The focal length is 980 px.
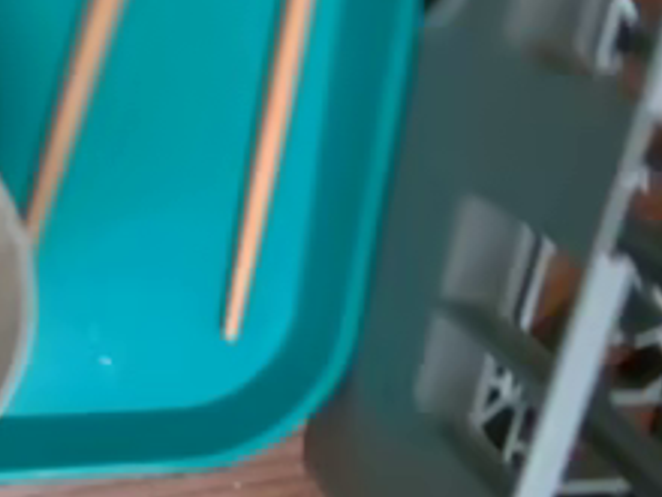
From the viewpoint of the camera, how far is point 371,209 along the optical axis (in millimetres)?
285

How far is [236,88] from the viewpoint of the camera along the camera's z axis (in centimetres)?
27.0

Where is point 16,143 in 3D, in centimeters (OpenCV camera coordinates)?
(-8.3, -2.8, 25.3)

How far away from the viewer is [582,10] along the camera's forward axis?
8.85 inches

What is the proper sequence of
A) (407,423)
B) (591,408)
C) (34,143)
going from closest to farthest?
(34,143), (407,423), (591,408)

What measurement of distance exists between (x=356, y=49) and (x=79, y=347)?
0.12 m

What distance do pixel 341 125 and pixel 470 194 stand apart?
0.161 ft

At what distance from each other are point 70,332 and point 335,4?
118mm

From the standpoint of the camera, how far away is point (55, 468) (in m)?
0.28

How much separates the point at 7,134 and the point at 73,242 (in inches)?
1.43

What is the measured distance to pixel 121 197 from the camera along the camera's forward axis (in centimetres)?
27.0

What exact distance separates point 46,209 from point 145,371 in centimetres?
6.2

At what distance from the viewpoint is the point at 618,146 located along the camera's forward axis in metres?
0.21

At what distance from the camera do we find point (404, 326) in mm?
276

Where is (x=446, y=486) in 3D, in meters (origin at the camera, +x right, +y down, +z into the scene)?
(0.029, 0.061, 0.257)

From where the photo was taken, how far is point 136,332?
28.8 centimetres

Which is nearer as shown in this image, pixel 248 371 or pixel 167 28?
pixel 167 28

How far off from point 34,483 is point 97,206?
98 mm

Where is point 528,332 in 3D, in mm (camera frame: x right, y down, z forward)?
(45, 20, 241)

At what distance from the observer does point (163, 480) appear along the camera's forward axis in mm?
317

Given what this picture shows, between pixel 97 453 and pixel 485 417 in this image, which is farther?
pixel 97 453

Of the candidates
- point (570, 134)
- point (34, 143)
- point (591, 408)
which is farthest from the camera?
point (591, 408)

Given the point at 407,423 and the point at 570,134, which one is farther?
the point at 407,423
